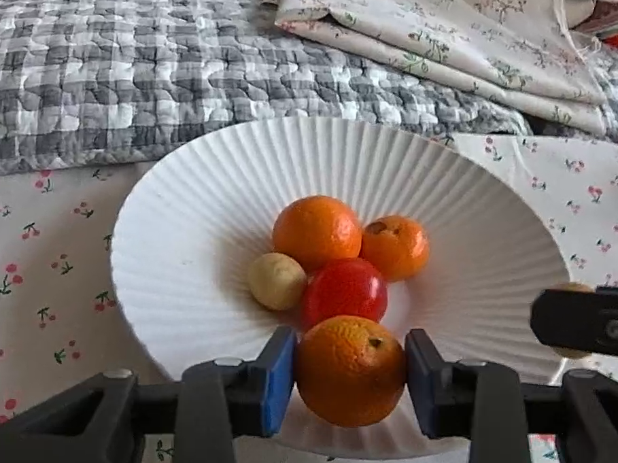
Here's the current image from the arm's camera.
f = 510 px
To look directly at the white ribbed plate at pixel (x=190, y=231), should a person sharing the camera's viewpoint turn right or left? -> Left
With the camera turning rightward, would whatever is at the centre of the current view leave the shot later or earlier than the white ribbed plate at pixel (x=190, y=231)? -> Later
